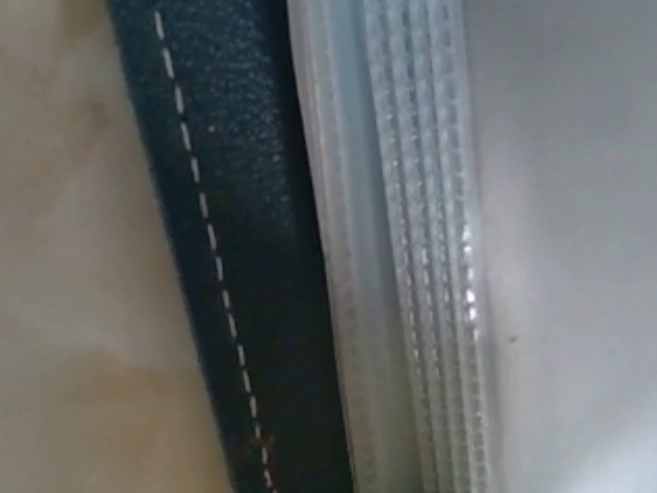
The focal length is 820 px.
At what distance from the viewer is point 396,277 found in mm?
81

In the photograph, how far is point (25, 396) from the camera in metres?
0.08

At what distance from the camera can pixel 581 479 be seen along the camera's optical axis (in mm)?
95

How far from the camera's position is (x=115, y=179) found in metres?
0.07

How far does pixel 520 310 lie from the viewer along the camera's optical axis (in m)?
0.08

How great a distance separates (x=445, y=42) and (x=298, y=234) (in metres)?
0.02

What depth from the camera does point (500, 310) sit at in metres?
0.08

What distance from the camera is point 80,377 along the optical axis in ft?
0.25

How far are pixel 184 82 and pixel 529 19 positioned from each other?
0.03m

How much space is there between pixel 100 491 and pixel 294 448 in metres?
0.02

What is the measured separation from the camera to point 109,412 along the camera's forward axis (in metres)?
0.08

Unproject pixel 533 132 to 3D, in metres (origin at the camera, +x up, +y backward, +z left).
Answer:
(0.011, -0.079, -0.020)

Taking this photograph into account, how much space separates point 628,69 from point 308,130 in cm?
3.3

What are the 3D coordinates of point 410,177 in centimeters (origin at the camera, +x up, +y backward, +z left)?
(0.6, -7.7, -0.8)

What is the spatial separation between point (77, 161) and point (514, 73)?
0.04m

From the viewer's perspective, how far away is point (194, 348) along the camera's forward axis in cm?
8.0

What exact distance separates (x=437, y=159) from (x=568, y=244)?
1.8 cm

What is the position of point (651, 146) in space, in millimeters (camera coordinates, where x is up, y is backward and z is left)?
(11, -84, -34)
